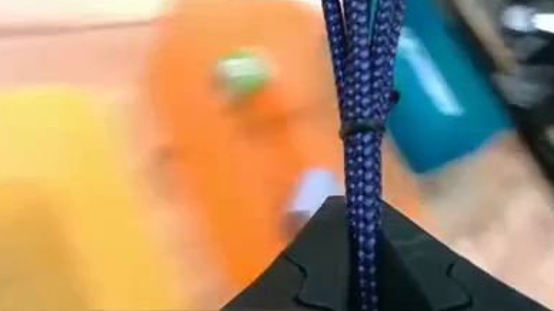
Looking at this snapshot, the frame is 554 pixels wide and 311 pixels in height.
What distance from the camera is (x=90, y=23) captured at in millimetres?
324

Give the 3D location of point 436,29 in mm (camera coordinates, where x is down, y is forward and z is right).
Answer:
(-139, 490, 175)

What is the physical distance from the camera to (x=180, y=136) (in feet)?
1.046

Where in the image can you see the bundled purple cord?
(354,211)

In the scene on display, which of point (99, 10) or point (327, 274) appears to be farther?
point (99, 10)

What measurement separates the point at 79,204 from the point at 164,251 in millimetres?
53

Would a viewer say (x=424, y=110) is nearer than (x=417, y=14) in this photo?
Yes

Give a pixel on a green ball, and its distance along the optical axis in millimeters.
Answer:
(239,72), 356 millimeters

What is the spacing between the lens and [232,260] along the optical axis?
295 mm

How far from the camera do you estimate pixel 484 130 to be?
0.450 metres

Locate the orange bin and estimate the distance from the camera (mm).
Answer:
(253,147), 352 mm

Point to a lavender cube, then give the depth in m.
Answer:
(313, 186), 0.331 m

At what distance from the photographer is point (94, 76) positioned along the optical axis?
0.305m

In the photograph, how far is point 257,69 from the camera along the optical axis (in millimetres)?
369

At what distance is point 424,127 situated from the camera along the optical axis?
0.421m

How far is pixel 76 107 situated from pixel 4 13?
7.4 centimetres

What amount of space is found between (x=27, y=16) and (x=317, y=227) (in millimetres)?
286

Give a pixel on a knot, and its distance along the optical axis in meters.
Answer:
(356, 129), 0.082 meters

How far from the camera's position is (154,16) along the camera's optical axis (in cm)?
36.2

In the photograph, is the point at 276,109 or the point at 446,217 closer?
the point at 276,109

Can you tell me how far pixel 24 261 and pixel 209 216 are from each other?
10.5 cm

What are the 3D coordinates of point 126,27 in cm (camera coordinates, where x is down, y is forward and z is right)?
(-9.3, 34.0, -10.8)
